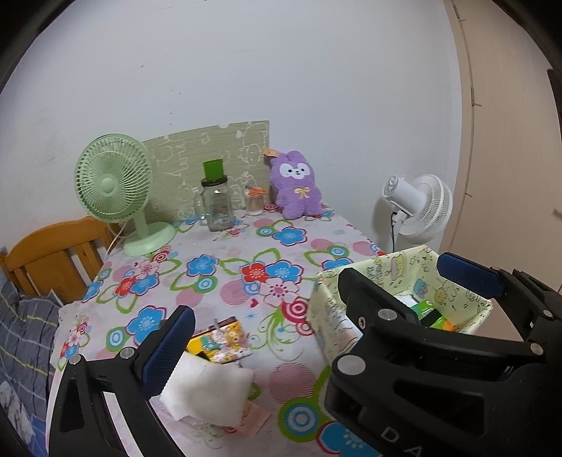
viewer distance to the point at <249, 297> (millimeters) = 354
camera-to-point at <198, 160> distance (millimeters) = 590
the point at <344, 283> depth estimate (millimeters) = 104
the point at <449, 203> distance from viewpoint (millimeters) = 585
